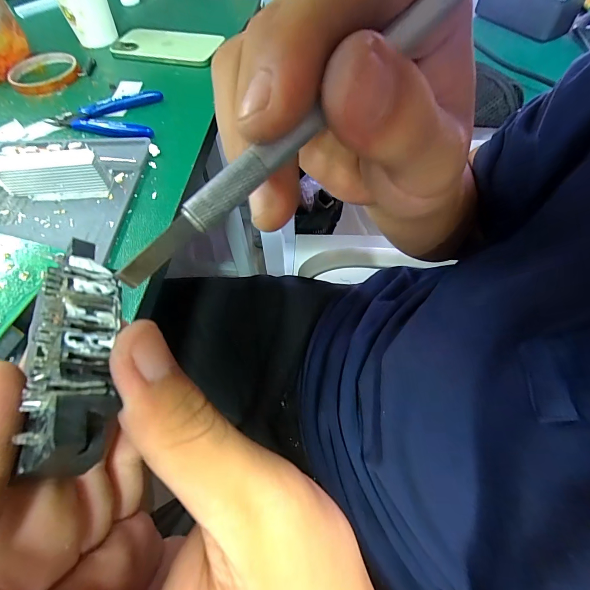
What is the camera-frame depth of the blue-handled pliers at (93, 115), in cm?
35.7
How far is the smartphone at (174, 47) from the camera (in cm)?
44.3
